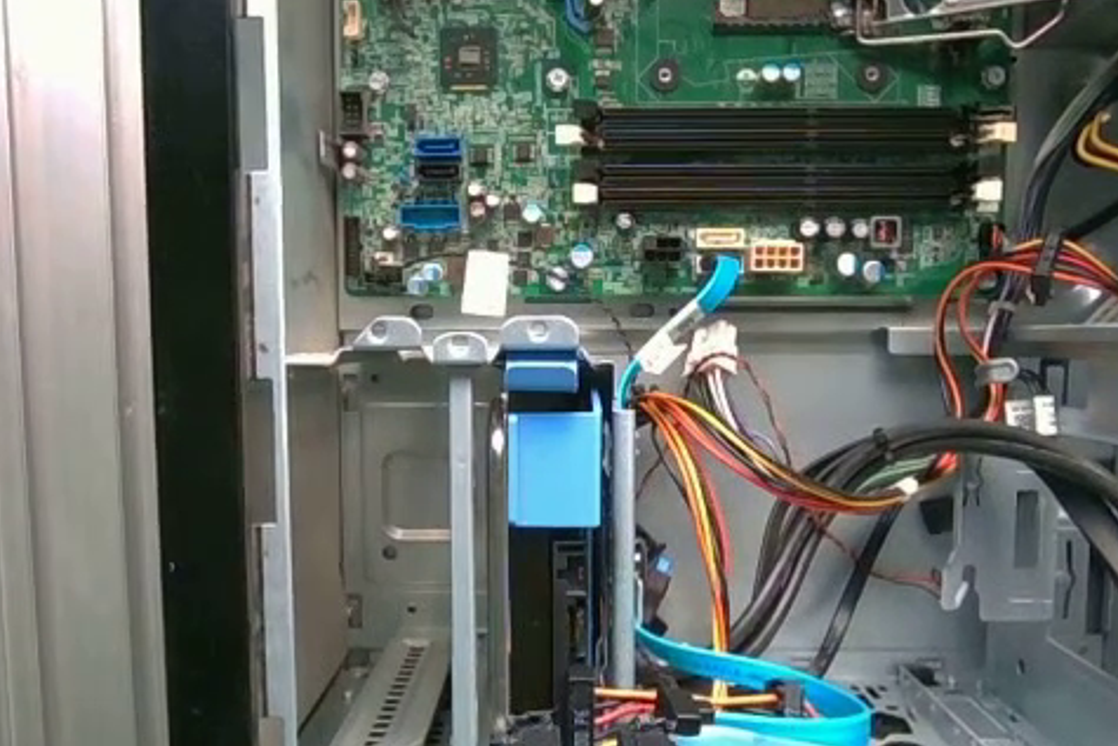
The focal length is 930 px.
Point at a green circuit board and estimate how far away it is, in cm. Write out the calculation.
Pixel: (471, 57)
Edges: (342, 74), (1006, 74)
Apparent size = 1006 − 342 = 664 px
Real size ≈ 24.4 cm
Distance from the camera = focal length × real size / apparent size = 930 × 24.4 / 664 = 34.2 cm
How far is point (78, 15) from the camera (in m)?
0.364
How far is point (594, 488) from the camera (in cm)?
21.5
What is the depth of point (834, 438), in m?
0.367
